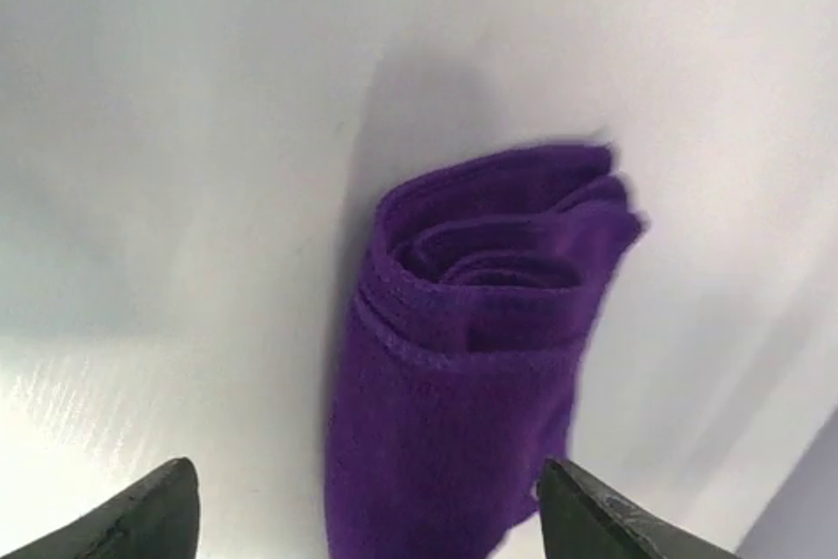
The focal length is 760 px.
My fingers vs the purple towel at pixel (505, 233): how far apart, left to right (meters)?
For the purple towel at pixel (505, 233): 0.036 m to the right.
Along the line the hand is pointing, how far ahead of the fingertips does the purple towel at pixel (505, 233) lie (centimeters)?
7.9 cm from the fingertips.
